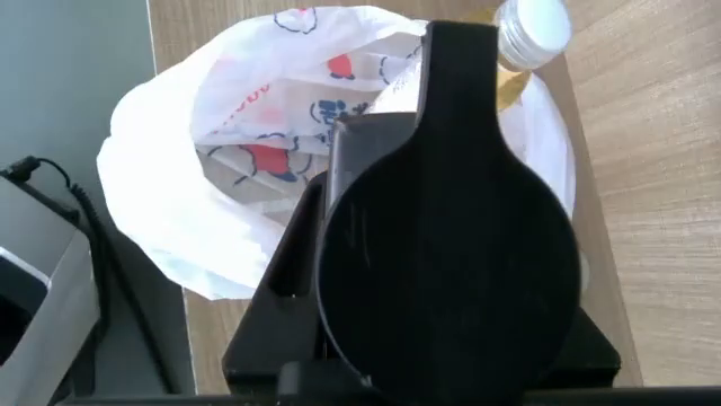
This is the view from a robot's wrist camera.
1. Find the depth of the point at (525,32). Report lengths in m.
0.183 m
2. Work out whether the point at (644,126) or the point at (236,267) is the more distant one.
the point at (644,126)
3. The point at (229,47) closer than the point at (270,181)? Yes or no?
yes
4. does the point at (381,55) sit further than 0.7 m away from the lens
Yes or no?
no
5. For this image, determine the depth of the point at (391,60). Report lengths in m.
0.297 m
